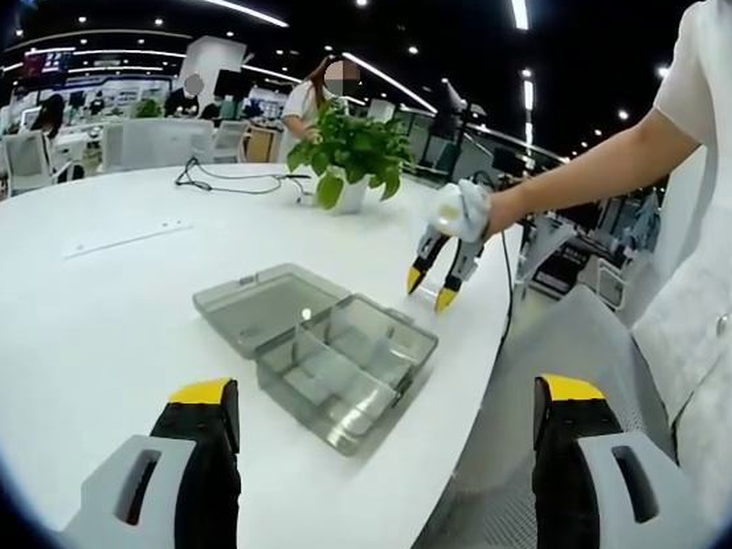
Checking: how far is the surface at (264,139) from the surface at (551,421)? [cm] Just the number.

509.9

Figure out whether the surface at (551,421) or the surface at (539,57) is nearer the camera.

surface at (551,421)

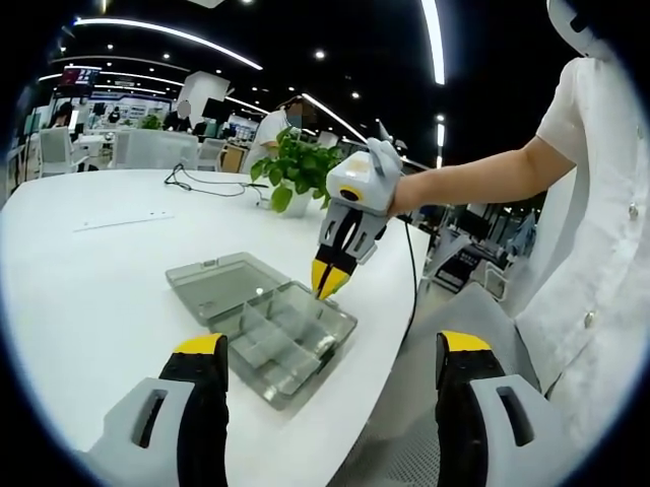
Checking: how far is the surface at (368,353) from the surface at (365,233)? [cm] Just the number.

17.8

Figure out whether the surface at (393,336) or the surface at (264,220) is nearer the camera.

surface at (393,336)

